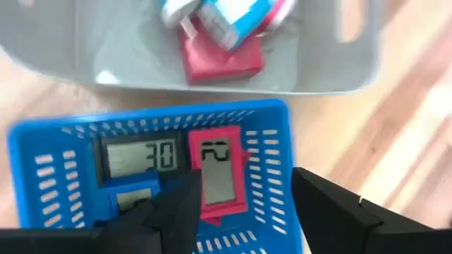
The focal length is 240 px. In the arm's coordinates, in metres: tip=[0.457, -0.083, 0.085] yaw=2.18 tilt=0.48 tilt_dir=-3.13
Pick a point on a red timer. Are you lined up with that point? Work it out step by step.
Red timer: pixel (220, 175)
Where the gripper would land: (219, 167)
Offset right in the picture ≈ 0.000 m
Offset up in the picture ≈ -0.005 m
Picture right, in the arm's axes = (cos(yaw), sin(yaw)) = (cos(2.18), sin(2.18)) = (-0.572, 0.820)
Picture up, in the arm's axes = (-sin(yaw), cos(yaw)) = (-0.820, -0.572)
Move = offset right · picture right + offset up · picture up = 0.000 · (-0.572, 0.820) + (-0.005) · (-0.820, -0.572) = (0.004, 0.003) m
New position = tip + move = (0.457, -0.083) + (0.004, 0.003) = (0.461, -0.080) m
Distance to move = √(0.004² + 0.003²) = 0.005 m
Lined up (within 0.02 m)? 0.005 < 0.02, so yes
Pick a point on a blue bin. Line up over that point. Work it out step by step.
Blue bin: pixel (39, 141)
Where the gripper would land: (219, 167)
Offset right in the picture ≈ -0.101 m
Offset up in the picture ≈ 0.017 m
Picture right, in the arm's axes = (cos(yaw), sin(yaw)) = (cos(2.18), sin(2.18)) = (-0.572, 0.820)
Picture up, in the arm's axes = (-sin(yaw), cos(yaw)) = (-0.820, -0.572)
Move = offset right · picture right + offset up · picture up = -0.101 · (-0.572, 0.820) + 0.017 · (-0.820, -0.572) = (0.044, -0.093) m
New position = tip + move = (0.457, -0.083) + (0.044, -0.093) = (0.501, -0.176) m
Distance to move = √(0.044² + (-0.093)²) = 0.103 m
Lined up to begin with (within 0.02 m)? 0.103 ≥ 0.02, so no
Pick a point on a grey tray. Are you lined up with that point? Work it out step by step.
Grey tray: pixel (354, 67)
Where the gripper would land: (219, 167)
Offset right in the picture ≈ 0.078 m
Offset up in the picture ≈ 0.064 m
Picture right, in the arm's axes = (cos(yaw), sin(yaw)) = (cos(2.18), sin(2.18)) = (-0.572, 0.820)
Picture up, in the arm's axes = (-sin(yaw), cos(yaw)) = (-0.820, -0.572)
Move = offset right · picture right + offset up · picture up = 0.078 · (-0.572, 0.820) + 0.064 · (-0.820, -0.572) = (-0.097, 0.027) m
New position = tip + move = (0.457, -0.083) + (-0.097, 0.027) = (0.360, -0.056) m
Distance to move = √((-0.097)² + 0.027²) = 0.101 m
Lined up (within 0.02 m)? 0.101 ≥ 0.02, so no
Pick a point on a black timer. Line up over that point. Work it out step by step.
Black timer: pixel (141, 156)
Where the gripper would land: (219, 167)
Offset right in the picture ≈ -0.052 m
Offset up in the picture ≈ 0.008 m
Picture right, in the arm's axes = (cos(yaw), sin(yaw)) = (cos(2.18), sin(2.18)) = (-0.572, 0.820)
Picture up, in the arm's axes = (-sin(yaw), cos(yaw)) = (-0.820, -0.572)
Move = offset right · picture right + offset up · picture up = -0.052 · (-0.572, 0.820) + 0.008 · (-0.820, -0.572) = (0.023, -0.047) m
New position = tip + move = (0.457, -0.083) + (0.023, -0.047) = (0.480, -0.130) m
Distance to move = √(0.023² + (-0.047)²) = 0.052 m
Lined up to begin with (within 0.02 m)? 0.052 ≥ 0.02, so no
